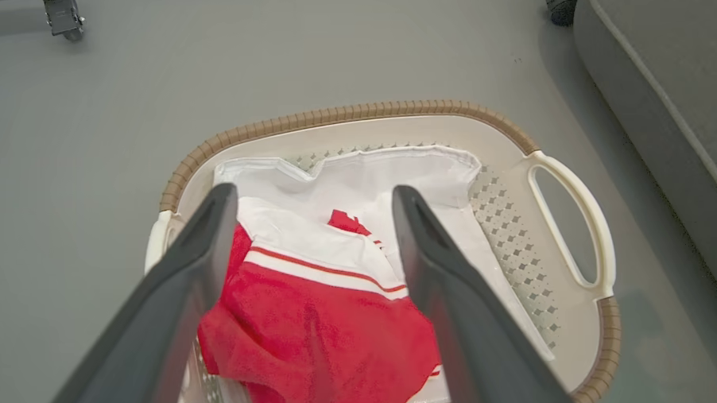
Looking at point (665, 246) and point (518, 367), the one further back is point (665, 246).
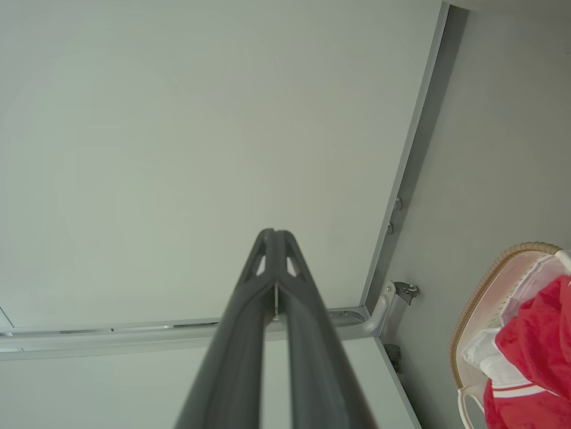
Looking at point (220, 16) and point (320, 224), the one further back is point (320, 224).
